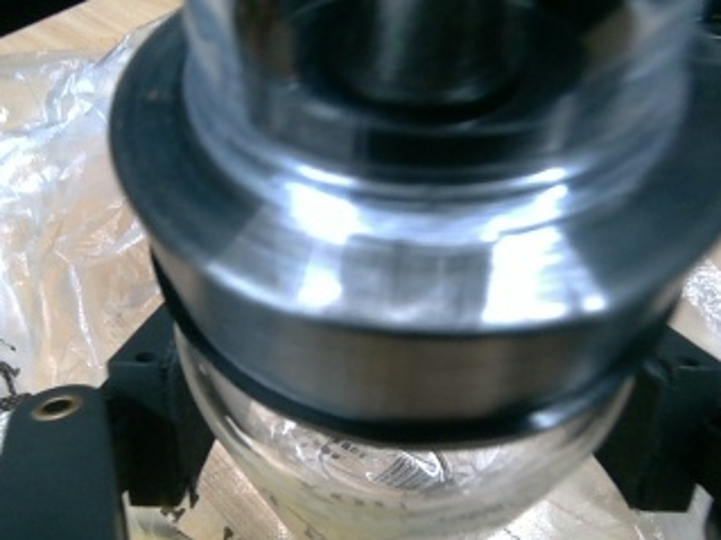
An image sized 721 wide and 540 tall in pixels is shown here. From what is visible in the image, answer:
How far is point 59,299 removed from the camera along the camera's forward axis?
17.8 cm

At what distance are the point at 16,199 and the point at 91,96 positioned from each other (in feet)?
0.17

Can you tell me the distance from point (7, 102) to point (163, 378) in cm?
15.8

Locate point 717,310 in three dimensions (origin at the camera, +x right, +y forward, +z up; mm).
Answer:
(98, 136, -11)

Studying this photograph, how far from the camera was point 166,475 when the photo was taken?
74 mm

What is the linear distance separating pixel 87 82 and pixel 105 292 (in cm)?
8.2

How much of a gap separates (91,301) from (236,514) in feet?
0.32

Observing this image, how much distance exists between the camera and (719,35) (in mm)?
1461

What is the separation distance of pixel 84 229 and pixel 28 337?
5.3cm

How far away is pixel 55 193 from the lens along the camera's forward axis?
0.551 ft

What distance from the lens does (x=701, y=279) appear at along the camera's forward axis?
0.462 feet

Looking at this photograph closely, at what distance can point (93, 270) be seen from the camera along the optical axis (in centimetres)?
18.6

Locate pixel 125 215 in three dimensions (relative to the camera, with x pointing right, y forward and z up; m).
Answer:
(-0.095, 0.196, 0.022)

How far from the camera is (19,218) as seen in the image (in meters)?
0.16

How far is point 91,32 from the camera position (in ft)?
1.24

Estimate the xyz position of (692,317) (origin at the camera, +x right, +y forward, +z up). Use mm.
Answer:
(94, 141, -13)

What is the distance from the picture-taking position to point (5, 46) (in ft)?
1.21

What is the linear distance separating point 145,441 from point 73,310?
0.13 metres
